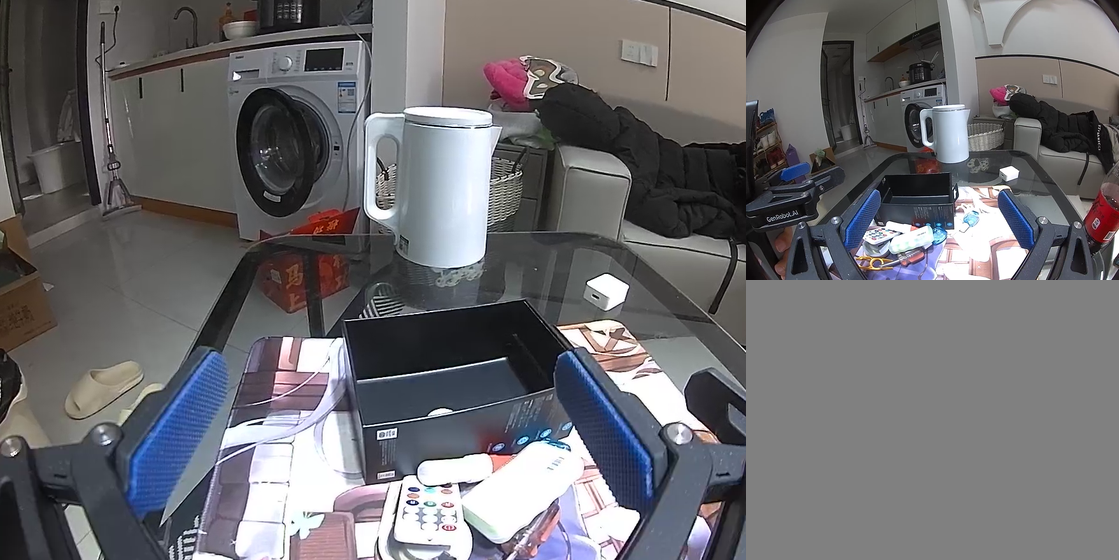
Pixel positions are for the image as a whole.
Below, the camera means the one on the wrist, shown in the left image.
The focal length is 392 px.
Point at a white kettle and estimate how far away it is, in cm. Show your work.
Position in the image: (439, 182)
Edge pixels: (363, 182), (489, 191)
Size in the image = sqrt((489 - 363)^2 + (191 - 182)^2) = 126 px
Physical size ≈ 18.6 cm
Distance from the camera = focal length * physical size / size in the image = 392 * 18.6 / 126 = 57.9 cm
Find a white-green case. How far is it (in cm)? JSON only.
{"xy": [522, 491], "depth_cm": 20.1}
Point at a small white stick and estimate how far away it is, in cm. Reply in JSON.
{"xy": [455, 470], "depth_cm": 23.4}
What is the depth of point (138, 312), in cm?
114.7
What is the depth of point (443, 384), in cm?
34.2
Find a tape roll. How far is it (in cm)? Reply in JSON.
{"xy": [427, 554], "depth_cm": 18.9}
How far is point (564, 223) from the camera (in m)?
0.96
